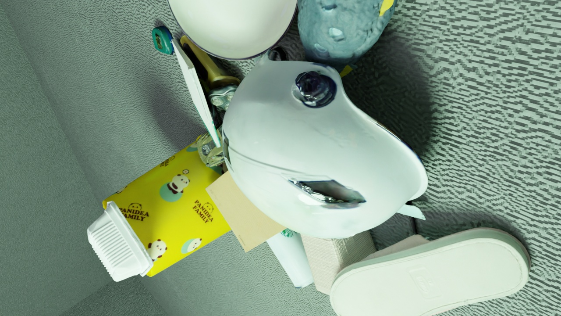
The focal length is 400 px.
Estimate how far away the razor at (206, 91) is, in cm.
78.8
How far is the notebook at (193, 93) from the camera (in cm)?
74.5
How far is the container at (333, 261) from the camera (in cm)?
63.7
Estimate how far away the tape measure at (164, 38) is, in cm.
81.8
